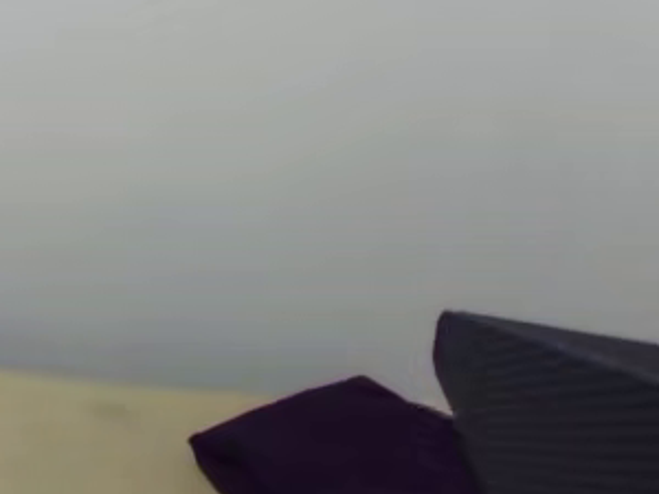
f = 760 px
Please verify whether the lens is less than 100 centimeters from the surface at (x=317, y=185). Yes.
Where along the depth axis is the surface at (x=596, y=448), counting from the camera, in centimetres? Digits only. 7.5
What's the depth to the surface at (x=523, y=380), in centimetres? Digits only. 8.9
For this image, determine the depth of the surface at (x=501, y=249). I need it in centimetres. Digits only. 68.9
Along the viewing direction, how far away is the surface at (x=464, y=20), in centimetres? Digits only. 61.3
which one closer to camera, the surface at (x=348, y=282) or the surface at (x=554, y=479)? surface at (x=554, y=479)
